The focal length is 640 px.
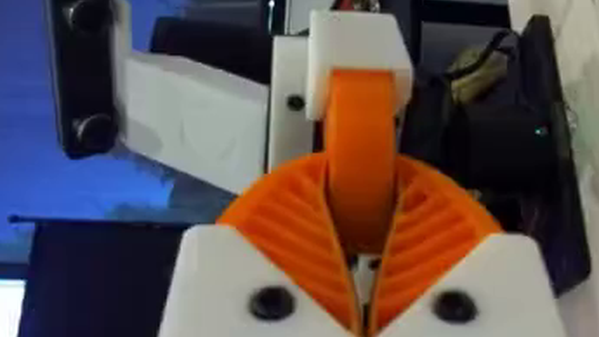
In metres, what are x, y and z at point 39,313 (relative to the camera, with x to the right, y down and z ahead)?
(-0.721, 0.401, 1.860)

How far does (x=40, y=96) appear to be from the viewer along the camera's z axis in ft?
8.065

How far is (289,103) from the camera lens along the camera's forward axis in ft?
0.883

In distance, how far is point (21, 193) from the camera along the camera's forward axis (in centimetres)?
242.8

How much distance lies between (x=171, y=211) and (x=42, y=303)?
2.127 ft

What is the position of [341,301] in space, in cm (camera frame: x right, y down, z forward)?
(1.0, 3.1, 14.9)

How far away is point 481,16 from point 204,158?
88.91 inches

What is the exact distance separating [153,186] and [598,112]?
2189mm

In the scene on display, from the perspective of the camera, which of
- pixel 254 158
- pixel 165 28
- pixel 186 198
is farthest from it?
pixel 186 198

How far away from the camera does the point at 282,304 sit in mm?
145

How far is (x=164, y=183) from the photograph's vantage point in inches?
96.15

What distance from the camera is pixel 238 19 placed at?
2.481 metres

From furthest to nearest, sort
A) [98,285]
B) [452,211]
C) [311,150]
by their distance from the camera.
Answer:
[98,285] → [311,150] → [452,211]

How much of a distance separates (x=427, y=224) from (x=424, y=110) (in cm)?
18.4

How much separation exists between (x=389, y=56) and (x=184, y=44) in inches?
6.34

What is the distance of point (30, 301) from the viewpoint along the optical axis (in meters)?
1.876

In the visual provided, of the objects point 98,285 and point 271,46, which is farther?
point 98,285

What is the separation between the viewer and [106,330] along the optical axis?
1858 millimetres

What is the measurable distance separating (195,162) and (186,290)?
0.189m

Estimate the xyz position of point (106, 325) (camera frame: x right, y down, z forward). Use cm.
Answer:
(-53.8, 44.0, 186.5)

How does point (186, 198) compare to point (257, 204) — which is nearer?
point (257, 204)

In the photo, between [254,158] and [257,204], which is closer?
[257,204]

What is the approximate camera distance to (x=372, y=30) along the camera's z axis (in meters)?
0.239
